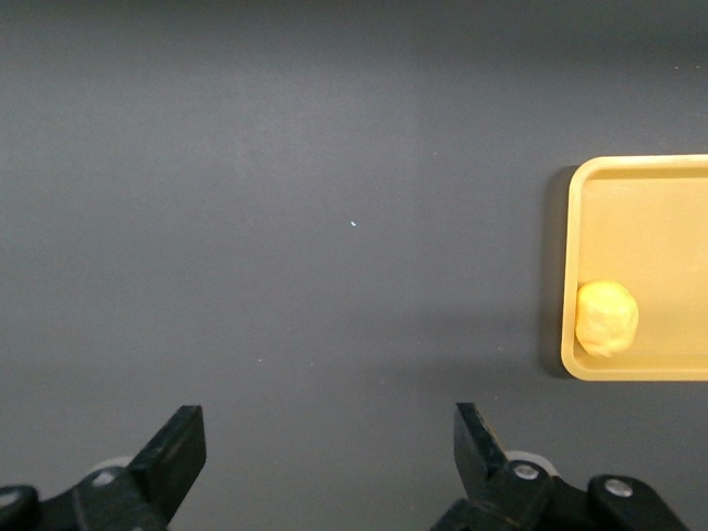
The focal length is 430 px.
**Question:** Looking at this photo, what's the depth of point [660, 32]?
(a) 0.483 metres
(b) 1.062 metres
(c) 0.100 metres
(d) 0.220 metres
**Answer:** (a) 0.483 metres

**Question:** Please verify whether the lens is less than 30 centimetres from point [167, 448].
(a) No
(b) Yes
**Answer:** (b) Yes

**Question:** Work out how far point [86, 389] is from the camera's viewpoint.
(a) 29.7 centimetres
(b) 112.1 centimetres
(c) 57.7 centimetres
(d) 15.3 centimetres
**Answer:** (c) 57.7 centimetres

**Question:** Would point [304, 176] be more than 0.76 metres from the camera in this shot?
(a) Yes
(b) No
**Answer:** (b) No

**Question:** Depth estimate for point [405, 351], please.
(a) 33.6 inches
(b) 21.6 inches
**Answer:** (b) 21.6 inches

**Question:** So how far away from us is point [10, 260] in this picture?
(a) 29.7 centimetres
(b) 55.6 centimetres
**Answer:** (b) 55.6 centimetres

